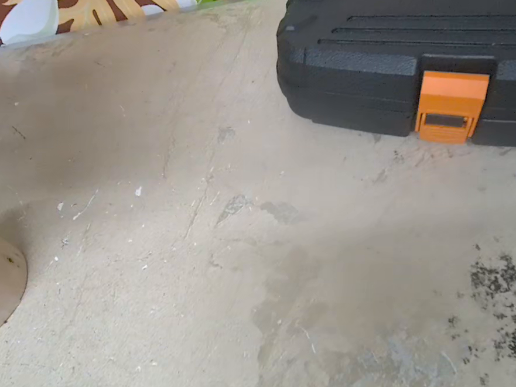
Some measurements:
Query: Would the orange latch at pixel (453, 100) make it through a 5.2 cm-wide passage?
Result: yep
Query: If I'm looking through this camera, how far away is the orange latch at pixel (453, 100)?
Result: 24.6 cm
